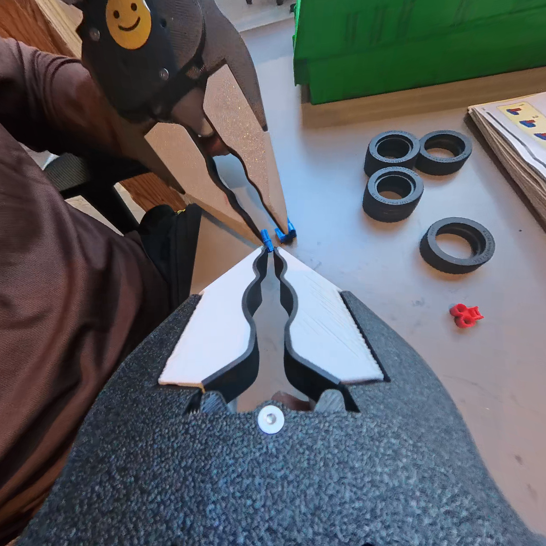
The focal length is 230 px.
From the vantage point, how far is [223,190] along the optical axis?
0.490 ft

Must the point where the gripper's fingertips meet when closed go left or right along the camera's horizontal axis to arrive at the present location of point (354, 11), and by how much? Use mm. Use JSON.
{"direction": "right", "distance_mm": 72}

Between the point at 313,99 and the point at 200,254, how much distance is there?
0.760 feet

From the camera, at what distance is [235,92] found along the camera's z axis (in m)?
0.133

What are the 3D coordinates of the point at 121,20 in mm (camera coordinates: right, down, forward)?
(-83, -137, 124)

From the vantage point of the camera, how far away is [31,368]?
6.90 inches

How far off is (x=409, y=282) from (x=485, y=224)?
3.10 inches

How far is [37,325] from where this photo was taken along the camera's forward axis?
0.184 meters

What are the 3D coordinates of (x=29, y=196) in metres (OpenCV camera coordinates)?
(-0.227, -0.071, 0.214)

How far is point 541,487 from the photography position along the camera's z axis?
0.388ft

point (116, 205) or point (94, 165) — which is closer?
point (94, 165)

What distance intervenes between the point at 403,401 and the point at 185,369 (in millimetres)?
60

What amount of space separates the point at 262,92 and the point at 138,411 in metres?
0.386

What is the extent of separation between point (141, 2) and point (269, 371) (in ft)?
0.755

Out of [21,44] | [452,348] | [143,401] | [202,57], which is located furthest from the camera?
[21,44]

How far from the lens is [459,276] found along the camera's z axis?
169mm

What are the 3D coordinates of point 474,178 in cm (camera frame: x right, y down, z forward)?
(17.5, -8.2, 19.9)

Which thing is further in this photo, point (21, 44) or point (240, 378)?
point (21, 44)

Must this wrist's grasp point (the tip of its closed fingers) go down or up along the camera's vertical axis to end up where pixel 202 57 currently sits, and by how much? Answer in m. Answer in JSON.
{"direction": "up", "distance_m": 0.109}

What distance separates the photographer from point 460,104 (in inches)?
9.35

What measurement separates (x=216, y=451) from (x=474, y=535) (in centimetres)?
4.6

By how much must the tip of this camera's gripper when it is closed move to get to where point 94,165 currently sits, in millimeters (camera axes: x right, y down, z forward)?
(-252, -138, 171)

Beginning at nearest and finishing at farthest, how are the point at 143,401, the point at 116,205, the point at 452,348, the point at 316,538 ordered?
1. the point at 316,538
2. the point at 143,401
3. the point at 452,348
4. the point at 116,205

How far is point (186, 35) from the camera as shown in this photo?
0.406ft

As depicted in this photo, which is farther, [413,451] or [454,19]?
[454,19]

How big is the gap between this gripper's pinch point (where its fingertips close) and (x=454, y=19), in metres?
0.272

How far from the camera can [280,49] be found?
356 mm
